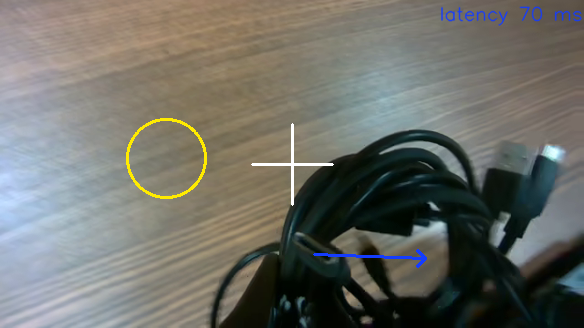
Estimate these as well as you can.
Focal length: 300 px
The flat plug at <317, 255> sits 80 mm from the camera.
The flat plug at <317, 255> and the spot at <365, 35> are 243 mm apart.
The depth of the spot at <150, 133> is 215 mm.
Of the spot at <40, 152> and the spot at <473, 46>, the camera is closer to the spot at <40, 152>.
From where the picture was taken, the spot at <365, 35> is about 268 mm away.
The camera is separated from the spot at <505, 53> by 326 mm.
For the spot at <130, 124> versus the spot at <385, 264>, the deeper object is the spot at <385, 264>.
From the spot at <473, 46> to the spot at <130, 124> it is 337 mm.
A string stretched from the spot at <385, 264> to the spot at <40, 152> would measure 294 mm.
